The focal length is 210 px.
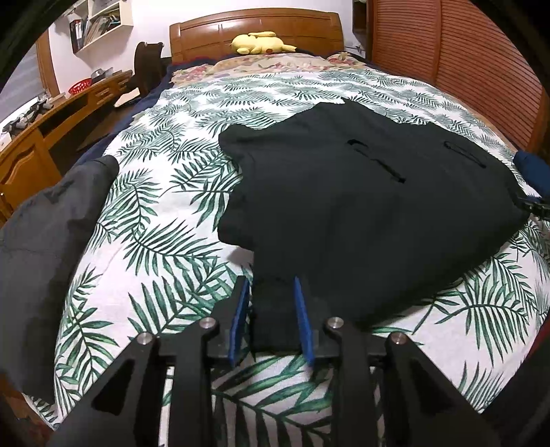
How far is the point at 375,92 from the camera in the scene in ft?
1.81

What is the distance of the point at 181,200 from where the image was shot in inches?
9.08

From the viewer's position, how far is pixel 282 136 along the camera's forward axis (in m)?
0.23

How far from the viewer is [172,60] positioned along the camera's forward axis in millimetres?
1176

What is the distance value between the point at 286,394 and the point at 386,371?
0.06 metres

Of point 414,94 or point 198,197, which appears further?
point 414,94

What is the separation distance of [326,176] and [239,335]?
12.4 centimetres

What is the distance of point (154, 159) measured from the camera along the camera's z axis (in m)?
0.31

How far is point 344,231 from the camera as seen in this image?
0.430ft

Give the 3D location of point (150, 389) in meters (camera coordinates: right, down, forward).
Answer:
(-0.040, 0.052, 0.044)

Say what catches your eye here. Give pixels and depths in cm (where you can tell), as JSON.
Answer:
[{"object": "slatted wardrobe", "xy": [464, 62]}, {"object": "large black garment", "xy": [361, 206], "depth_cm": 13.7}, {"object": "yellow plush toy", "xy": [261, 43]}, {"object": "wooden desk", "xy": [41, 138]}, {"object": "grey garment", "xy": [45, 241]}, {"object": "palm-leaf bedspread", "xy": [155, 224], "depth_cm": 20.7}]

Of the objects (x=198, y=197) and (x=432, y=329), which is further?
(x=198, y=197)

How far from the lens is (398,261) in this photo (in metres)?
0.12

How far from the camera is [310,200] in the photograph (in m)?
0.14

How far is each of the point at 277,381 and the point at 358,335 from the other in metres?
0.06

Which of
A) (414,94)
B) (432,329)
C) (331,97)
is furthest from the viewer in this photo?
(414,94)

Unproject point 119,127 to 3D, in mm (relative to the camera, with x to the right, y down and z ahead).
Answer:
(-518, -338, 508)

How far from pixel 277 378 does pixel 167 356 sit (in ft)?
0.22
